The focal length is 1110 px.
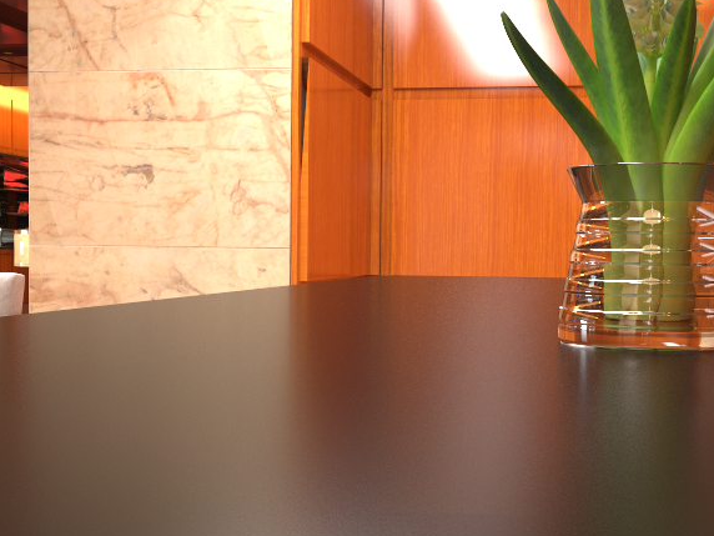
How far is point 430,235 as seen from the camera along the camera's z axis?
4.73 metres

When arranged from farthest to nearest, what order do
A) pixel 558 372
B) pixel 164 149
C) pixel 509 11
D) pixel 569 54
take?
pixel 509 11
pixel 164 149
pixel 569 54
pixel 558 372

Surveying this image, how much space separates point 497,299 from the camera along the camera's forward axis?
1196 millimetres

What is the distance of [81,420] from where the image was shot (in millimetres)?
335

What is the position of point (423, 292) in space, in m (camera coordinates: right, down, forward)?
(0.08, 0.03, 1.35)

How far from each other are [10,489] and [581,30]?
180 inches

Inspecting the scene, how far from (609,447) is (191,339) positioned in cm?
38

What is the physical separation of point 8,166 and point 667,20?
688 inches

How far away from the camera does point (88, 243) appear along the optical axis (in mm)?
3854

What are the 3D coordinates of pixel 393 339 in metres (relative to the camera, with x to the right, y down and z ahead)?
(0.02, 0.04, 0.65)

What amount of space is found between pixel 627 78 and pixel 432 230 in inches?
163

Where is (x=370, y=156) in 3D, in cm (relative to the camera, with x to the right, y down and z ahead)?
(6, -47, 474)

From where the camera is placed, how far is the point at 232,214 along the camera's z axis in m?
3.74

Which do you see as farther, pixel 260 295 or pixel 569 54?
pixel 260 295

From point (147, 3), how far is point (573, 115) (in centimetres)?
340

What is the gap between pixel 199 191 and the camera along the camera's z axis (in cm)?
377

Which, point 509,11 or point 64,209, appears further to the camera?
point 509,11

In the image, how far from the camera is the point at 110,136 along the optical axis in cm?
383

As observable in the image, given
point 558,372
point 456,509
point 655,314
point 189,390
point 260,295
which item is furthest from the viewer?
point 260,295

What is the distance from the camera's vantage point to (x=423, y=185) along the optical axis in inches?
186

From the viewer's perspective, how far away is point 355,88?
4.55 metres

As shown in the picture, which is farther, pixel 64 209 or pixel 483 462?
pixel 64 209

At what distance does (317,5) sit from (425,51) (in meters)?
0.99
